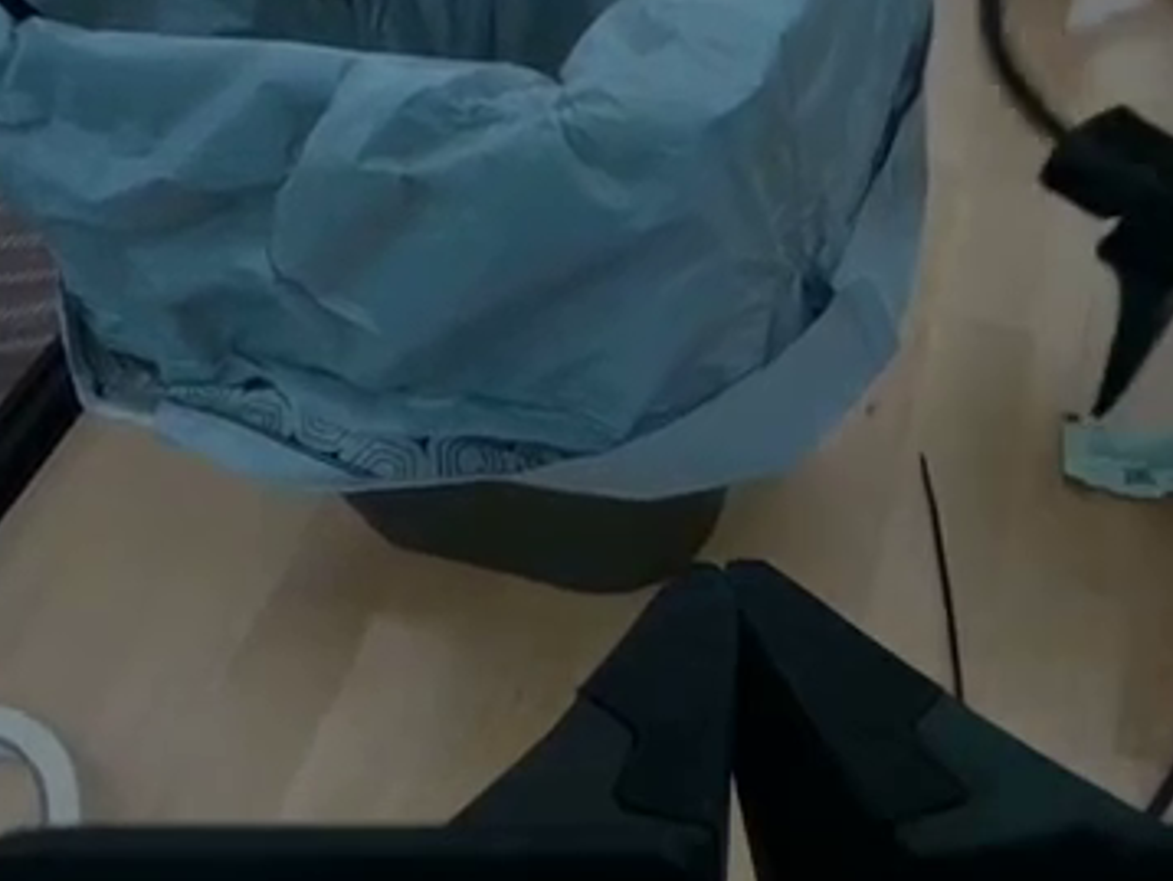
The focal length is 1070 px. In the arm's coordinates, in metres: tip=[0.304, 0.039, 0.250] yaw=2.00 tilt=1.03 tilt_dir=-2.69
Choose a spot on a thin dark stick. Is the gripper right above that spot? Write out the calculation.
Thin dark stick: at (919, 456)
Going straight down, the gripper lands: below the picture
Offset right in the picture: about 0.088 m
Offset up in the picture: about 0.198 m
Picture right, in the arm's axes = (cos(yaw), sin(yaw)) = (cos(2.00), sin(2.00)) = (-0.416, 0.909)
Picture up, in the arm's axes = (-sin(yaw), cos(yaw)) = (-0.909, -0.416)
Move = offset right * picture right + offset up * picture up = 0.088 * (-0.416, 0.909) + 0.198 * (-0.909, -0.416) = (-0.217, -0.002) m
Goal = tip + move = (0.304, 0.039) + (-0.217, -0.002) = (0.087, 0.037) m
Distance to move = sqrt((-0.217)^2 + (-0.002)^2) = 0.217 m
Lined up (within 0.02 m)? 0.217 >= 0.02, so no
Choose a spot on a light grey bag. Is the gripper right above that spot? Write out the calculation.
Light grey bag: at (430, 103)
Going straight down, the gripper lands: below the picture
Offset right in the picture: about -0.050 m
Offset up in the picture: about 0.120 m
Picture right, in the arm's axes = (cos(yaw), sin(yaw)) = (cos(2.00), sin(2.00)) = (-0.416, 0.909)
Picture up, in the arm's axes = (-sin(yaw), cos(yaw)) = (-0.909, -0.416)
Move = offset right * picture right + offset up * picture up = -0.050 * (-0.416, 0.909) + 0.120 * (-0.909, -0.416) = (-0.088, -0.095) m
Goal = tip + move = (0.304, 0.039) + (-0.088, -0.095) = (0.216, -0.056) m
Distance to move = sqrt((-0.088)^2 + (-0.095)^2) = 0.129 m
Lined up (within 0.02 m)? 0.129 >= 0.02, so no
